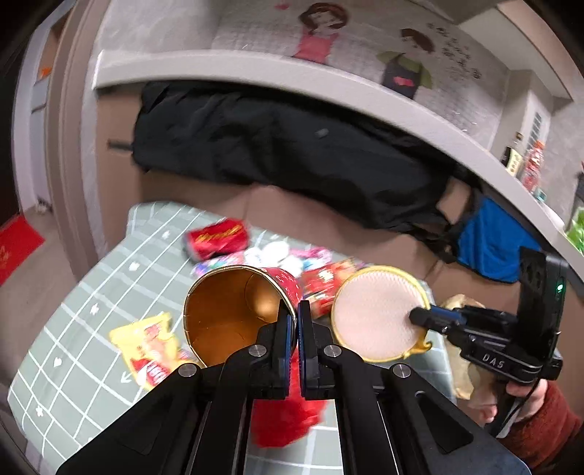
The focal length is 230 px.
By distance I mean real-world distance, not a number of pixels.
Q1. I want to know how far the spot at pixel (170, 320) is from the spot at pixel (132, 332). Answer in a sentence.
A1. Taking depth into account, the spot at pixel (170, 320) and the spot at pixel (132, 332) are 5.8 cm apart.

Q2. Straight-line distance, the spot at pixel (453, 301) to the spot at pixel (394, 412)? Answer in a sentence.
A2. The direct distance between the spot at pixel (453, 301) and the spot at pixel (394, 412) works out to 51.1 cm.

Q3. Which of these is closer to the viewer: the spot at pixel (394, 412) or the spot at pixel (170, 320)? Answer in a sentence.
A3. In the comparison between the spot at pixel (394, 412) and the spot at pixel (170, 320), the closer to the camera is the spot at pixel (394, 412).

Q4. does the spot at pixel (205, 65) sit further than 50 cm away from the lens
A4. nope

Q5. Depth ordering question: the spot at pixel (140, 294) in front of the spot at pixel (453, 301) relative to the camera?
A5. yep

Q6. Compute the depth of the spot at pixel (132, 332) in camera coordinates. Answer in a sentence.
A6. From the viewpoint of this photo, the spot at pixel (132, 332) is 19.0 cm away.

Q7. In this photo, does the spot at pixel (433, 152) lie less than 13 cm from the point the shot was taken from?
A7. nope

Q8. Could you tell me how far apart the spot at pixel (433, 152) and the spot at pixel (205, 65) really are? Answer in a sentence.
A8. The spot at pixel (205, 65) lies at a distance from the spot at pixel (433, 152) of about 43.0 cm.

